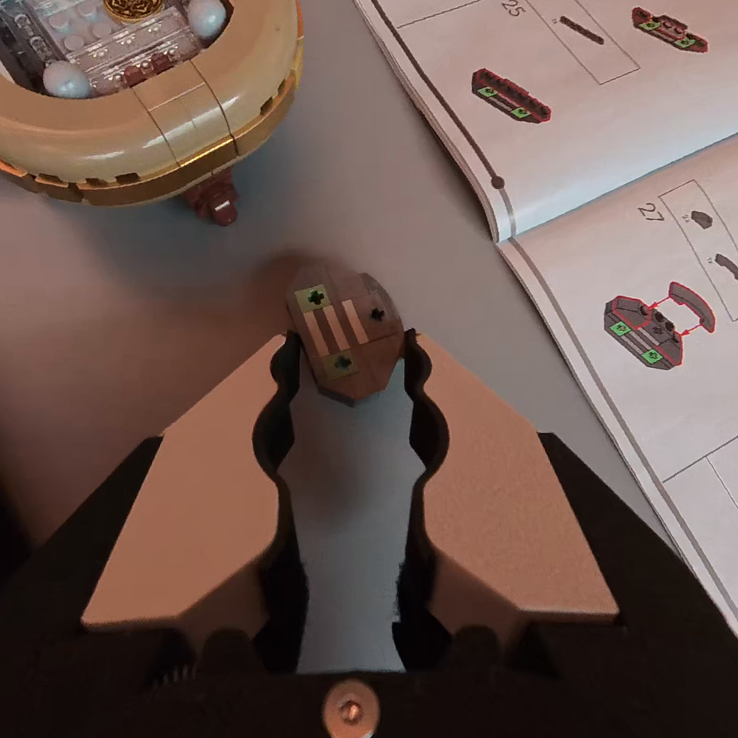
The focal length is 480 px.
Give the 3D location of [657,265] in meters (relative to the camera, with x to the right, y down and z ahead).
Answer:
(0.106, -0.038, 0.181)

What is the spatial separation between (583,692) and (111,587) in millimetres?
62

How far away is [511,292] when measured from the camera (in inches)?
6.91

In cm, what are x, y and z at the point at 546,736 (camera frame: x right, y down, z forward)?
(1.8, 3.7, 4.8)

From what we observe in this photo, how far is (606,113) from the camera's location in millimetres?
185

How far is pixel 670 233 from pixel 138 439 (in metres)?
0.203

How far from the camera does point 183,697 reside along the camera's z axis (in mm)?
50

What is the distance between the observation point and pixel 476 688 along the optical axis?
0.052 meters

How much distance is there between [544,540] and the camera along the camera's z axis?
0.073 meters

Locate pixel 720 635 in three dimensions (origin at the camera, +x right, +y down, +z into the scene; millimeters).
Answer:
(44, 34, 61)

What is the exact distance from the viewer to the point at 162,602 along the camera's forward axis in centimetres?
6.4

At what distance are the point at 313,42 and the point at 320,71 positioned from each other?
0.013 m

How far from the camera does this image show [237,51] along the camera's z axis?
12.2cm

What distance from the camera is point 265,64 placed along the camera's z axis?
12.4cm

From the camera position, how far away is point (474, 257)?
0.580 feet
